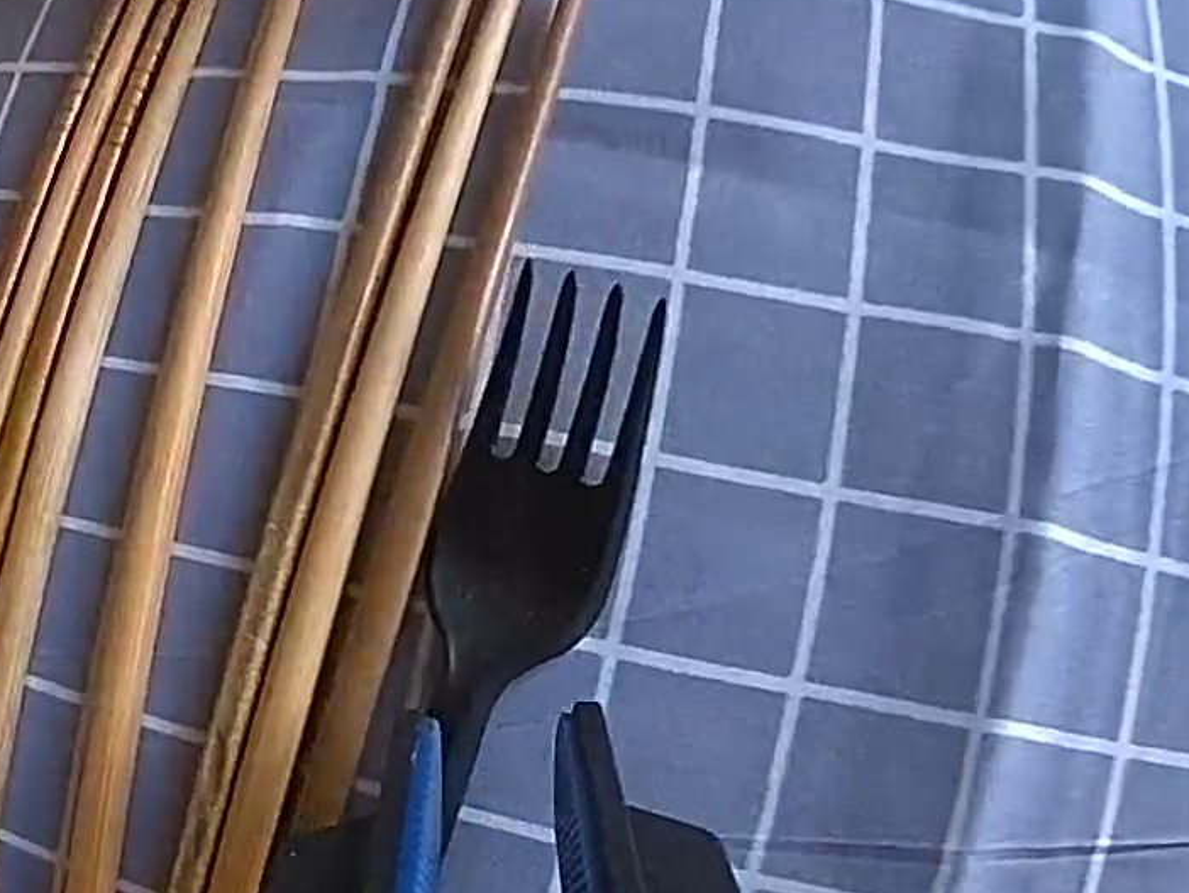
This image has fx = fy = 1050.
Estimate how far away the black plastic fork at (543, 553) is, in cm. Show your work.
Real size ~ 2.6 cm
Endpoints: (436, 525), (616, 573)
Apparent size = sqrt((616 - 436)**2 + (573 - 525)**2) = 186 px
Distance from the camera = focal length * real size / apparent size = 1050 * 2.6 / 186 = 14.7 cm
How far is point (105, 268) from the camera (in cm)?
16.2
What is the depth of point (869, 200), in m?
0.142
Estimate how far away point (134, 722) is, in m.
0.152
